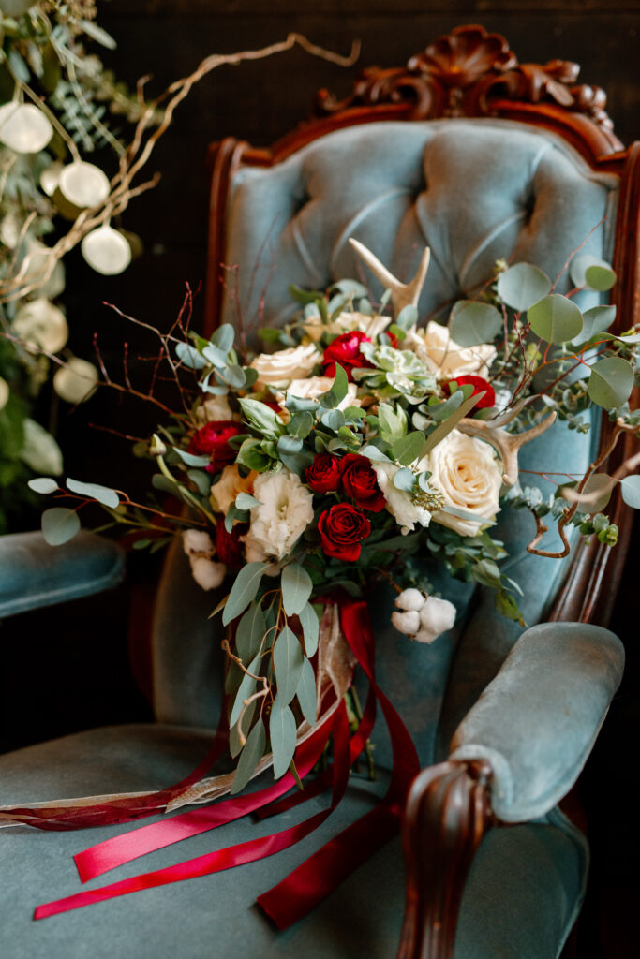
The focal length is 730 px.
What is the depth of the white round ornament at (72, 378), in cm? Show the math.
Edge pixels: (75, 357), (75, 404)
Actual span ≈ 8.4 cm
Span in pixels = 404 - 357 = 47 px
Distance = focal length * actual span / span in pixels = 730 * 8.4 / 47 = 130.5 cm
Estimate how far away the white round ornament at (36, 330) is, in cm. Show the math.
Edge pixels: (11, 327), (68, 327)
Actual span ≈ 10.1 cm
Span in pixels = 68 - 11 = 57 px
Distance = focal length * actual span / span in pixels = 730 * 10.1 / 57 = 129.4 cm
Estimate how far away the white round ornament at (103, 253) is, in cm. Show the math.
Edge pixels: (88, 233), (124, 270)
Actual span ≈ 8.4 cm
Span in pixels = sqrt((124 - 88)^2 + (270 - 233)^2) = 52 px
Distance = focal length * actual span / span in pixels = 730 * 8.4 / 52 = 117.9 cm
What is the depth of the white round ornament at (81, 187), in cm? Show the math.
Edge pixels: (58, 184), (109, 184)
Actual span ≈ 8.1 cm
Span in pixels = 109 - 58 = 51 px
Distance = focal length * actual span / span in pixels = 730 * 8.1 / 51 = 115.9 cm
